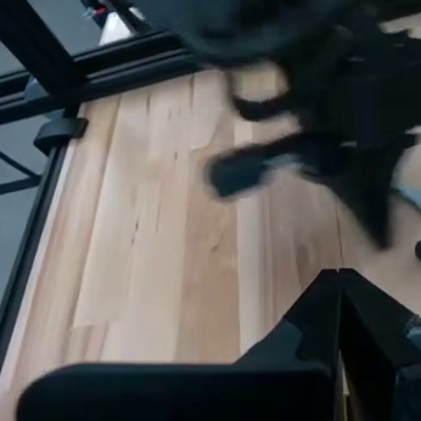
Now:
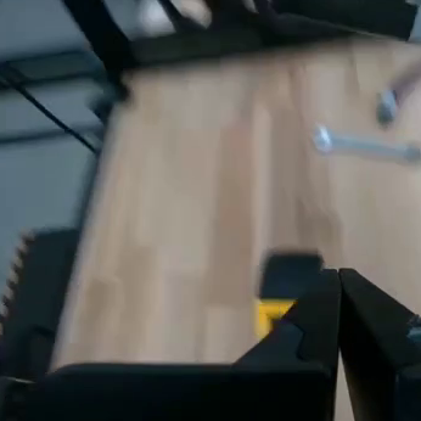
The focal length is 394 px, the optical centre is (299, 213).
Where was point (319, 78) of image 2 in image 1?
hidden
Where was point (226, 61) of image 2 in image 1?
[198, 73]
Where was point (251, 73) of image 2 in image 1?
[228, 83]
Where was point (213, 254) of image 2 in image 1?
[185, 335]
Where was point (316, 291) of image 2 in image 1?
on the gripper
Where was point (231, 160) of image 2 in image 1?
[207, 196]
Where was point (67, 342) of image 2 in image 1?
out of view
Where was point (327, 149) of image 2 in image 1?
hidden
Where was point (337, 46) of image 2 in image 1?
hidden
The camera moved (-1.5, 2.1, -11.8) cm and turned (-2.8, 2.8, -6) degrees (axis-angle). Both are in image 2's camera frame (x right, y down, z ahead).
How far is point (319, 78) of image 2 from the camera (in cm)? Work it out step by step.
In image 1: hidden, so can't triangulate
Estimated depth ≈ 49.6 cm
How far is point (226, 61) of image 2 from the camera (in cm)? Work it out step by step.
In image 1: (198, 73)
Lens distortion: small
Without the rotation = (198, 73) rotated by (2.8, -2.8, 6) degrees = (192, 38)
Parallax in x = 192 - 226 = -34 px
Pixels from centre = 192 - 299 = -107 px
Depth = (focal length * move right - pixels from centre * move ahead) / parallax = (394 * (-1.5) - (-107) * (-11.8)) / (-34) = (-591 - 1262.6) / (-34) = -1853.6 / (-34) = 54.5 cm
